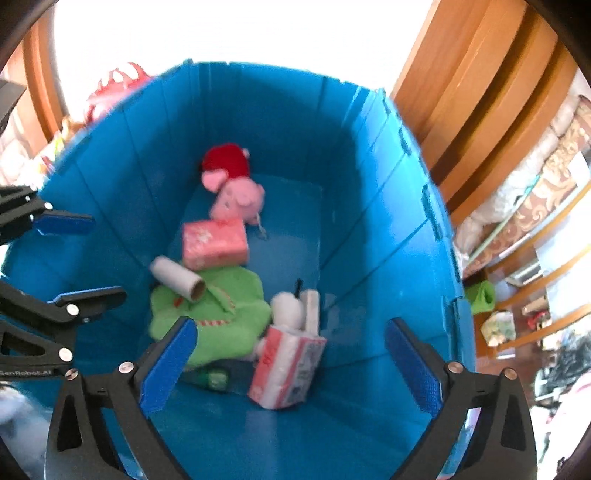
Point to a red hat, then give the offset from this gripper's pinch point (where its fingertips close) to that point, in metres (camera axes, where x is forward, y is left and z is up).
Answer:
[228, 160], offset (0.322, 0.141, 0.226)

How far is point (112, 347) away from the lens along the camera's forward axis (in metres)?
0.236

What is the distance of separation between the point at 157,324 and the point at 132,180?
0.229 metres

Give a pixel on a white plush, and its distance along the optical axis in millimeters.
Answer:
(290, 308), 361 millimeters

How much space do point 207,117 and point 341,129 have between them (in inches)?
11.08

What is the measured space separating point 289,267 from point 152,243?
0.262 metres

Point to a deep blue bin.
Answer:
(369, 229)

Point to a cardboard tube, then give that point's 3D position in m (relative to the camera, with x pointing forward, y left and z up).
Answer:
[177, 277], at (0.338, 0.188, -0.047)

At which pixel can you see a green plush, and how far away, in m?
(222,314), 0.360 m

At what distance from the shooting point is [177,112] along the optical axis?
30.9cm

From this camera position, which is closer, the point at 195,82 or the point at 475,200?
the point at 195,82

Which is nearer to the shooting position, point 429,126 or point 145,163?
point 145,163

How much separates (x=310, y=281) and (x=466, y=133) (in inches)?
22.98

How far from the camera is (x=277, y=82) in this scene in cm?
33.8

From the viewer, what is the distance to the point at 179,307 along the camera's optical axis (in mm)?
351

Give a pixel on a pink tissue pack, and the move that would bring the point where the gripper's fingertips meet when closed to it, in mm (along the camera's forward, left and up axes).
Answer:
[214, 242], offset (259, 139, 48)

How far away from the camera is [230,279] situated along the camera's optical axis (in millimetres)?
394

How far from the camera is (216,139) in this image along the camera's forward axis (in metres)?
0.450

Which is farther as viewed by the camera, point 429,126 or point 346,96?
point 429,126

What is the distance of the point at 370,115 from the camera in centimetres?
33.5

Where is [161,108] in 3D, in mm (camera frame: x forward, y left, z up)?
(264, 205, 220)

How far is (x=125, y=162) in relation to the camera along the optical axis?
0.229m

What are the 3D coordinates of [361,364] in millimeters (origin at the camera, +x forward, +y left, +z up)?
(229, -78, -132)
